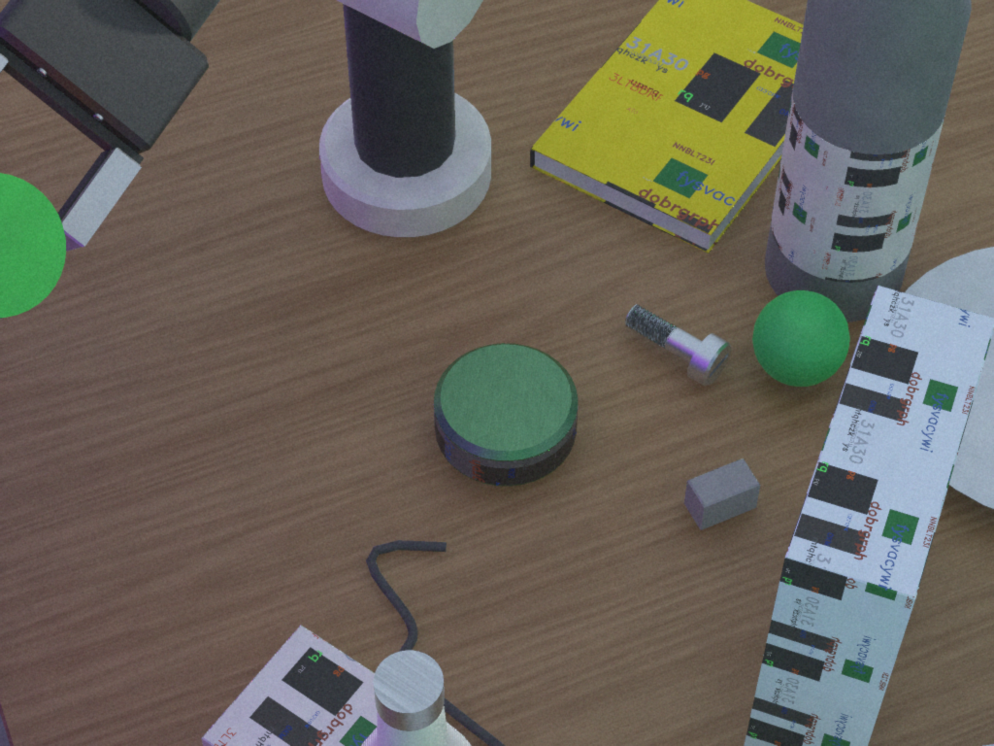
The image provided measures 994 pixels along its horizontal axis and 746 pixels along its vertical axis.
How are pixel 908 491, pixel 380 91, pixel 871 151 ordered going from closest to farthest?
1. pixel 908 491
2. pixel 871 151
3. pixel 380 91

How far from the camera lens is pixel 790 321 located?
1.214 m

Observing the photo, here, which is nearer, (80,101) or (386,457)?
(80,101)

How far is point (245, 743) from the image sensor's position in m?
1.084

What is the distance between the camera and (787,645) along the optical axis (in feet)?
3.276

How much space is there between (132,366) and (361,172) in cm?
19.1

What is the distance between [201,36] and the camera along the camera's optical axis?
143.2 cm

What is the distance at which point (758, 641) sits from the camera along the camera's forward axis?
1.151 metres

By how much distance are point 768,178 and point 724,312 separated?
11.8 centimetres

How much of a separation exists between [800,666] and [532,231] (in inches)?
16.34

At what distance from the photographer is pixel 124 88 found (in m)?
0.993

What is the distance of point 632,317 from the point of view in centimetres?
126.1

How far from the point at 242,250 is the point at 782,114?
36.8cm

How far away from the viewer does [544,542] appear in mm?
1189

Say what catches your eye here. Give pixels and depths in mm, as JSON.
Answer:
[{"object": "ball", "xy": [801, 338], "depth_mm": 1211}, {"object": "bolt", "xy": [682, 344], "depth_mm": 1246}]

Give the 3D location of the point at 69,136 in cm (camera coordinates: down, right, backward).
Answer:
(-15.8, -28.6, -137.7)

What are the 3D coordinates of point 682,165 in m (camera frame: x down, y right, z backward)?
(-0.135, 0.121, -1.336)

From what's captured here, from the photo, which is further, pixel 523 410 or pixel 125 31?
pixel 523 410
